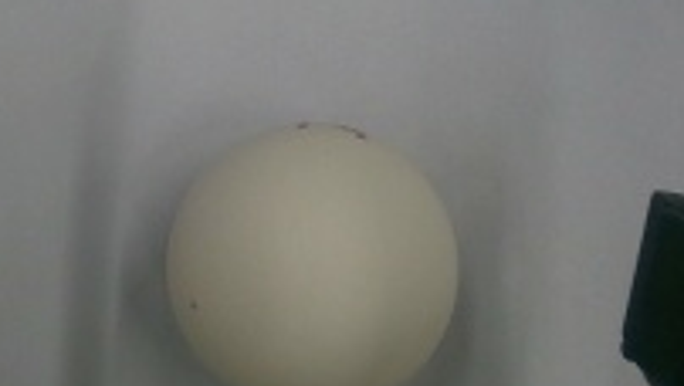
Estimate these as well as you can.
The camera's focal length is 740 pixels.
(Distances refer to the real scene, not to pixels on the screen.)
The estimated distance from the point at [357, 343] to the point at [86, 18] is 3.0 inches.
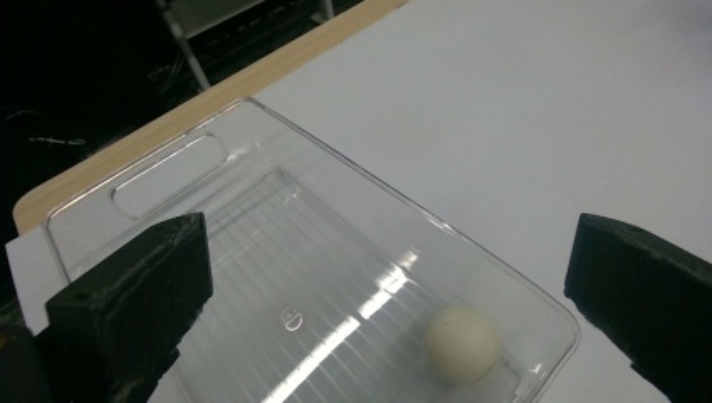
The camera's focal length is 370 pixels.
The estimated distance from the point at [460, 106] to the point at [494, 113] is 1.3 inches.
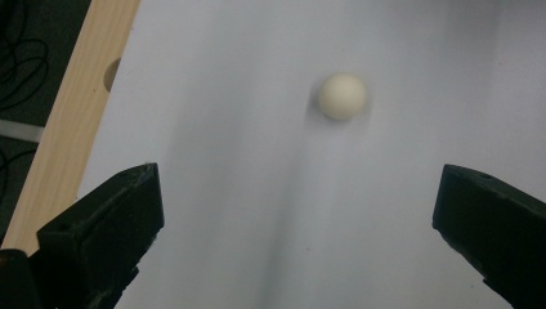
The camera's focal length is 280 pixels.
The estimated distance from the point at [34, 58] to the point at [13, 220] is 54.0 inches.
